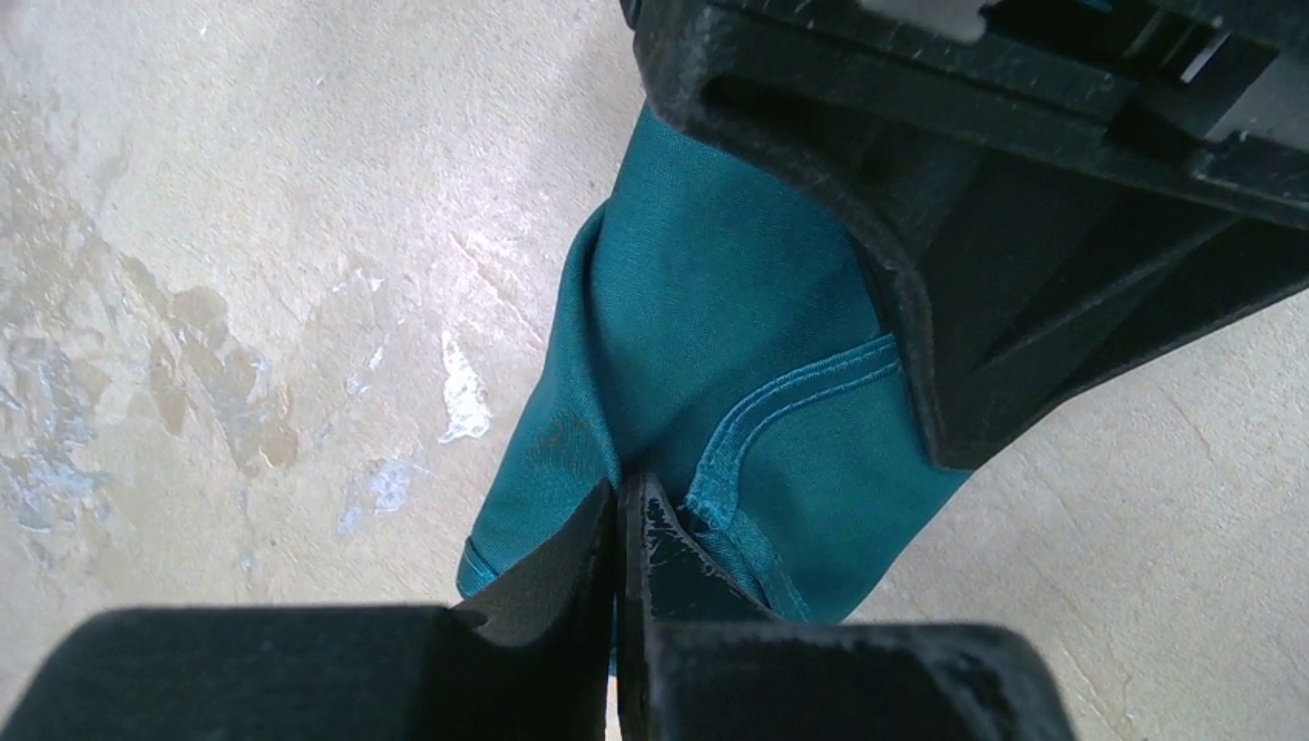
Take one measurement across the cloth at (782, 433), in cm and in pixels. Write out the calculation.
Physical span ≈ 10.1 cm
Opposite edges: (548, 350), (951, 493)
Span in pixels = √((951 − 548)² + (493 − 350)²) = 428 px
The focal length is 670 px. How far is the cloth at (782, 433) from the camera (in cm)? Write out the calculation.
Depth = focal length × physical span ÷ span in pixels = 670 × 10.1 ÷ 428 = 15.8 cm
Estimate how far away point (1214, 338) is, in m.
0.14
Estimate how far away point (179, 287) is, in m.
0.19
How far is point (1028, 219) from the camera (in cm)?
9.4
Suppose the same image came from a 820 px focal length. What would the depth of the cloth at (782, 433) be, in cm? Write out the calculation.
Depth = focal length × physical span ÷ span in pixels = 820 × 10.1 ÷ 428 = 19.4 cm
